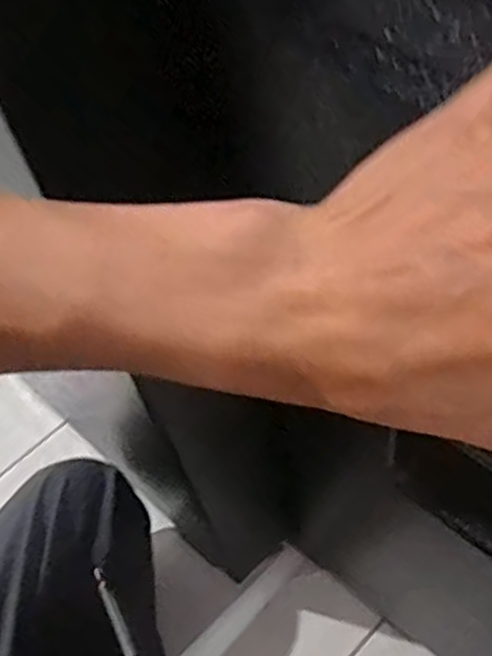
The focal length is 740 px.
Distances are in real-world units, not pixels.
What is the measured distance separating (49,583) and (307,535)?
0.764ft

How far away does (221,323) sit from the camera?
210 millimetres

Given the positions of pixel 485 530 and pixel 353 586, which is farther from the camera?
pixel 353 586

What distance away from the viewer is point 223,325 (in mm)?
210

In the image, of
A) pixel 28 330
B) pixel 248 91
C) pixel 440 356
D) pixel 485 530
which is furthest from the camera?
pixel 485 530

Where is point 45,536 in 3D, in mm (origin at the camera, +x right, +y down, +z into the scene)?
(-153, 162, 571)

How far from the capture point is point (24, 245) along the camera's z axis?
22.9 cm

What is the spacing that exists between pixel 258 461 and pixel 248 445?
0.73 inches

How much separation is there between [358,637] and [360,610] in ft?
0.081

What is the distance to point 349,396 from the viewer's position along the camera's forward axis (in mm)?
206

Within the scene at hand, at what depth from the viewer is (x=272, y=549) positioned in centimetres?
66.2

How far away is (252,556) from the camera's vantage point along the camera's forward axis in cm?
66.1

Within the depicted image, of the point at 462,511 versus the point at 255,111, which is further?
the point at 462,511

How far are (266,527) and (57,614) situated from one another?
19.6 centimetres

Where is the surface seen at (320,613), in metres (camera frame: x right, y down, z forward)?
(0.069, 0.265, 0.653)

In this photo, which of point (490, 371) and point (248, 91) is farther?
point (248, 91)

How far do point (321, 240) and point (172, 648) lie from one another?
55.7cm

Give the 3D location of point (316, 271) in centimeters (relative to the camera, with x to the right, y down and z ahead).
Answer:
(2.0, -1.5, 20.3)

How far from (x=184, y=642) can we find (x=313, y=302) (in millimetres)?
549

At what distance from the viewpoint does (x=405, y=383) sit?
0.645 ft

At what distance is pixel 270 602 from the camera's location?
0.665m

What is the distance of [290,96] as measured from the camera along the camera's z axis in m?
0.340

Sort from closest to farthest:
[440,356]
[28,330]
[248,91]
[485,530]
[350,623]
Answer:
[440,356] < [28,330] < [248,91] < [485,530] < [350,623]
